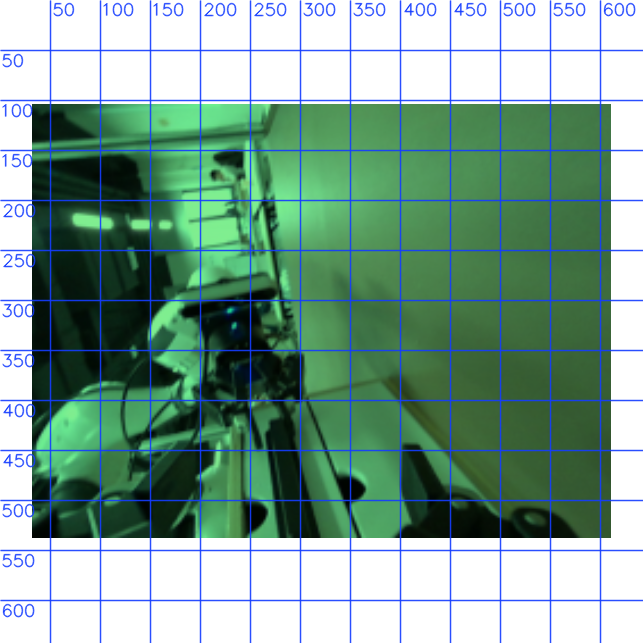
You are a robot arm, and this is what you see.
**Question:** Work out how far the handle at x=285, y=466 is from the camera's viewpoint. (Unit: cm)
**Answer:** 27.4 centimeters.

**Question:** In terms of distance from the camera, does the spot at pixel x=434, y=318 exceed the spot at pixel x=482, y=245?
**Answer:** Yes.

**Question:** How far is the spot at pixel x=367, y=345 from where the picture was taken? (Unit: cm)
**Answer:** 53.5 centimeters.

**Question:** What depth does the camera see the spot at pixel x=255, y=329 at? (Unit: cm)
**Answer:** 43.7 centimeters.

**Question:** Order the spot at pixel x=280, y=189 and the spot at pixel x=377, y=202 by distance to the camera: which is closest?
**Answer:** The spot at pixel x=377, y=202.

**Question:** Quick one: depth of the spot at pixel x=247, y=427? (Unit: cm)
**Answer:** 37.5 centimeters.

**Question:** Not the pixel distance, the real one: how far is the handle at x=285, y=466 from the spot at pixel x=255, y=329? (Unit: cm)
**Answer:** 20.1 centimeters.

